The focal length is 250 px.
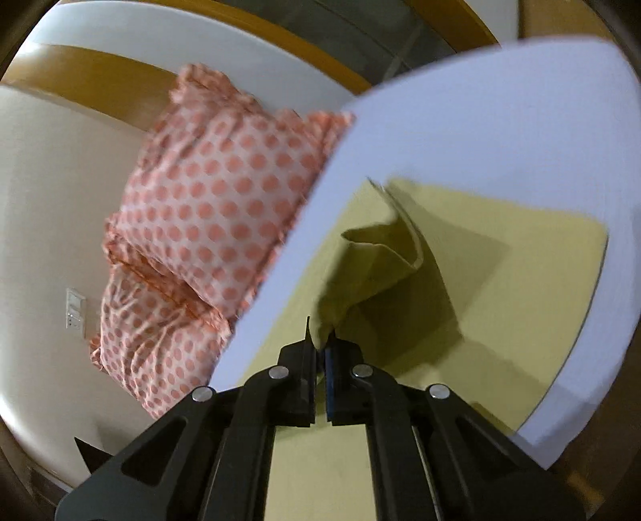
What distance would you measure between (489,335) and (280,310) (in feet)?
0.783

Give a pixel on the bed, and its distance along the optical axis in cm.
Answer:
(500, 120), 11.7 cm

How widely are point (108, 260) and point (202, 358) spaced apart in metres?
0.360

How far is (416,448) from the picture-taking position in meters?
0.045

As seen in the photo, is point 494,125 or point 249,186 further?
point 249,186

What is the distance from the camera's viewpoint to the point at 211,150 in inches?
14.28

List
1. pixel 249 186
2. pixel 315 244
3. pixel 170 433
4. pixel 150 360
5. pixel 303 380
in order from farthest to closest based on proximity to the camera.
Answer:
pixel 150 360
pixel 249 186
pixel 315 244
pixel 303 380
pixel 170 433

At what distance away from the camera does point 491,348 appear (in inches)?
3.28

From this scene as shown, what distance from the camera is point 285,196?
0.379 meters

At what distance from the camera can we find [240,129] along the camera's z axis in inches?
14.33

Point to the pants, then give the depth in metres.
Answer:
(500, 280), 0.092 metres

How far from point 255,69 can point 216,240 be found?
44.5 centimetres

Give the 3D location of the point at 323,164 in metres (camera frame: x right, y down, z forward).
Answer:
(0.006, -0.160, 0.388)

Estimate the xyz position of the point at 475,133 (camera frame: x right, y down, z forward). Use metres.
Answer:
(0.114, -0.093, 0.136)

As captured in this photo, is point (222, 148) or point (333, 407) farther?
point (222, 148)

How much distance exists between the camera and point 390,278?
121 mm

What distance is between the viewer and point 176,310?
1.723ft

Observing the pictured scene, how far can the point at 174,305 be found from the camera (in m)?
0.526

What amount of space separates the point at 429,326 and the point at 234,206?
334mm
